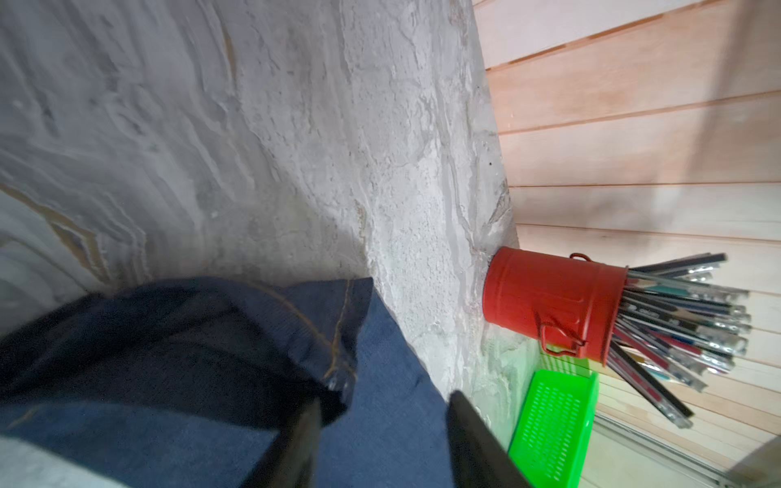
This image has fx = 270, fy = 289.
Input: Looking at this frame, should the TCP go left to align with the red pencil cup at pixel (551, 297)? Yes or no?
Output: No
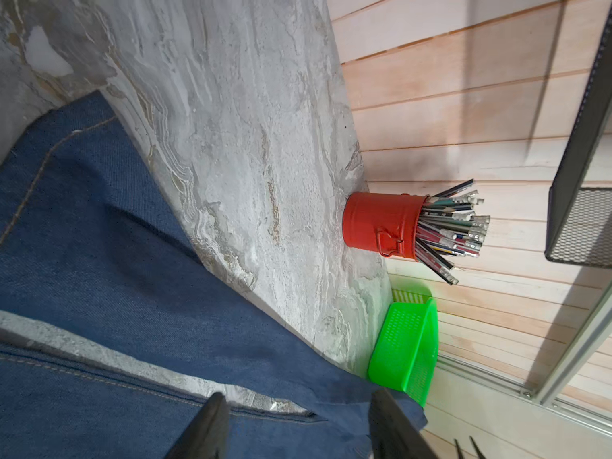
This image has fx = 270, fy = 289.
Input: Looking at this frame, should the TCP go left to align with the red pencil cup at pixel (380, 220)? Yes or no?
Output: No
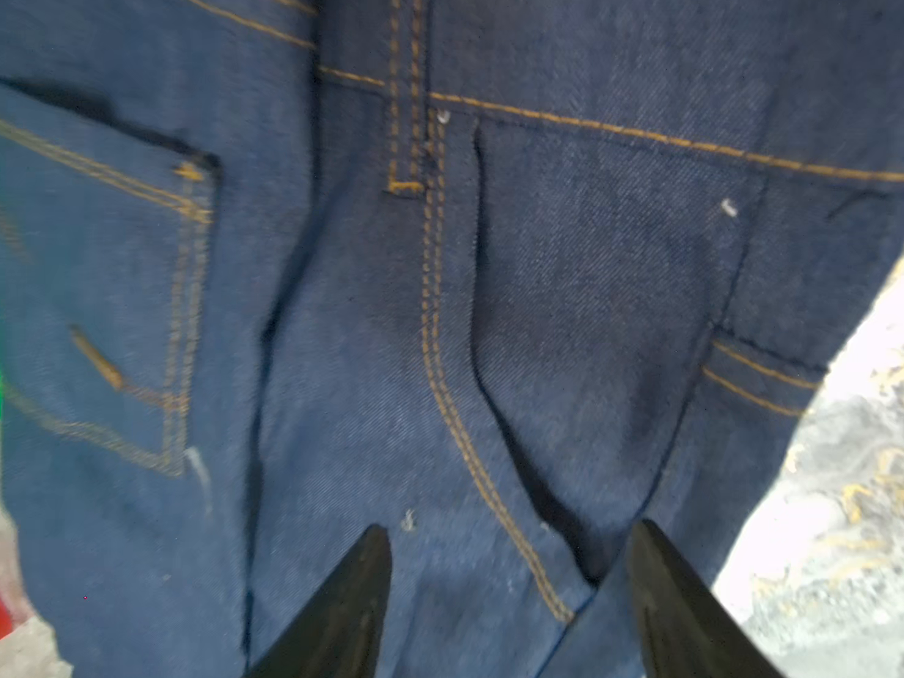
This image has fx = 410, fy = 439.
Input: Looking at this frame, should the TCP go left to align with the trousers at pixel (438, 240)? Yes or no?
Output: Yes
